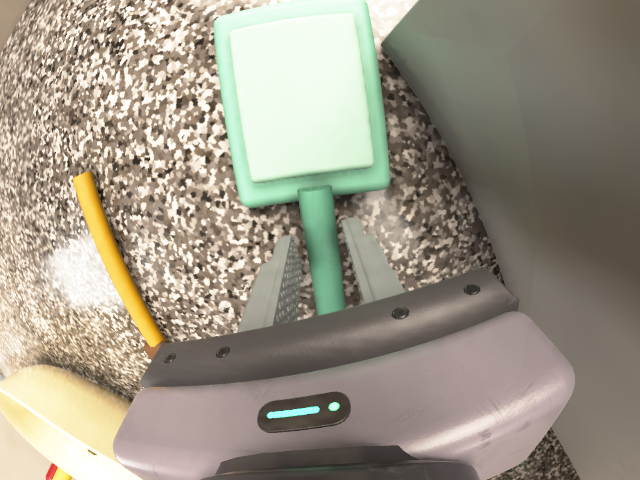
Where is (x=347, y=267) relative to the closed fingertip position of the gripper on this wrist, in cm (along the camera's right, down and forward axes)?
(2.1, 2.0, 3.0)

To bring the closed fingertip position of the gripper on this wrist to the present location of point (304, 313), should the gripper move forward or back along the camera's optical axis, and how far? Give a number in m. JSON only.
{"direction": "forward", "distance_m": 0.046}

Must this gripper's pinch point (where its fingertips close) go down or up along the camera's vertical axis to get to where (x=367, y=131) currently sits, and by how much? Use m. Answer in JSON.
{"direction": "up", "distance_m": 0.068}

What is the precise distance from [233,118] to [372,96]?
8.8cm

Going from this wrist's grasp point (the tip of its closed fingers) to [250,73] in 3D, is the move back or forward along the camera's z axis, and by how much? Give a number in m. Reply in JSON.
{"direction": "back", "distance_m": 0.046}

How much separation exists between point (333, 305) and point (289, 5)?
20.7 centimetres

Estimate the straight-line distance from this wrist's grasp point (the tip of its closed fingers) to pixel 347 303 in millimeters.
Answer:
71

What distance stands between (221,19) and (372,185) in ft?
0.501

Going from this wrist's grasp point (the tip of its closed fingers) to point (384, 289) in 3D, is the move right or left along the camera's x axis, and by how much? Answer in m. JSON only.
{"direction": "right", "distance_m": 0.022}

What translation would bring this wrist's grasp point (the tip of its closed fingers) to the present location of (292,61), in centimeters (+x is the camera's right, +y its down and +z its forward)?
(-1.7, -10.8, -4.8)

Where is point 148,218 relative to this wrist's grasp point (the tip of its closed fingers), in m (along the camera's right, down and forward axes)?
(-0.141, -0.020, 0.008)

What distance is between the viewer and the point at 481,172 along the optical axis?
0.152m

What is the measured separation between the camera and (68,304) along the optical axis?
0.227m

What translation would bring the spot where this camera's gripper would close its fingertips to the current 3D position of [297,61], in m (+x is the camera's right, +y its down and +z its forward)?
(-0.014, -0.108, -0.048)

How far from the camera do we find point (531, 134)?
3.27 inches

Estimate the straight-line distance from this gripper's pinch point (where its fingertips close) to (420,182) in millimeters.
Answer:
87

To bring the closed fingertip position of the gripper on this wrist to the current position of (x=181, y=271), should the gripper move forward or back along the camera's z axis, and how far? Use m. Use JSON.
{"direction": "forward", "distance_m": 0.027}

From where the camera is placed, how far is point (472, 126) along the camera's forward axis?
0.126 meters

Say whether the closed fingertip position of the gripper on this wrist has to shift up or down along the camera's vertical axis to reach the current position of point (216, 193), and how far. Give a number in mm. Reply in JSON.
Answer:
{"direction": "up", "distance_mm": 36}

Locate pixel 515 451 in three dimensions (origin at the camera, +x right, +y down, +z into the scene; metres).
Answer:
(0.044, 0.047, 0.037)
